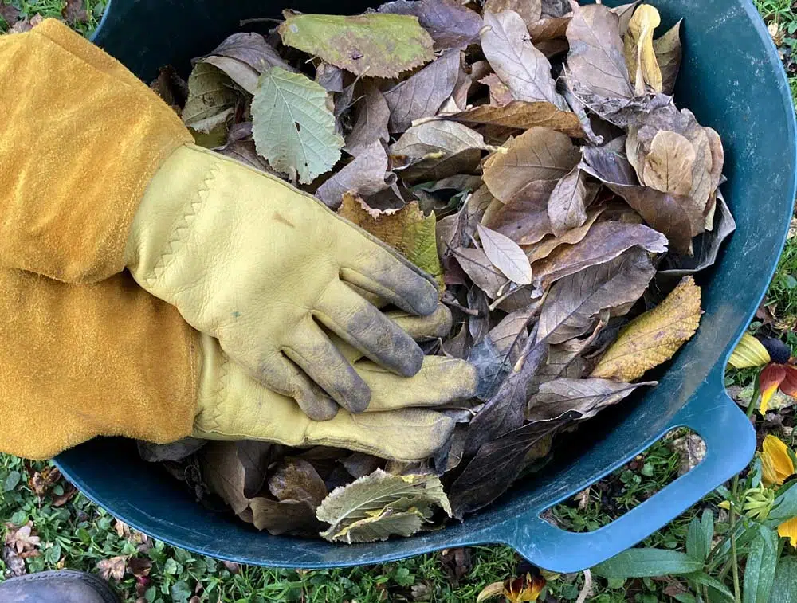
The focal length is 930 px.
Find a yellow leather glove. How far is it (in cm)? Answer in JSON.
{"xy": [273, 279], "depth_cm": 60.7}
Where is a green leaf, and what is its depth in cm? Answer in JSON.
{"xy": [360, 41], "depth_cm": 74.0}
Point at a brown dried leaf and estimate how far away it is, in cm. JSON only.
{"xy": [519, 115], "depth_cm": 70.6}
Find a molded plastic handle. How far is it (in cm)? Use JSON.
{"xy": [653, 510], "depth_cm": 59.6}
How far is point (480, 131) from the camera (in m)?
0.733
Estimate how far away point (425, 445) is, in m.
0.668
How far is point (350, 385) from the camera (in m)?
0.641
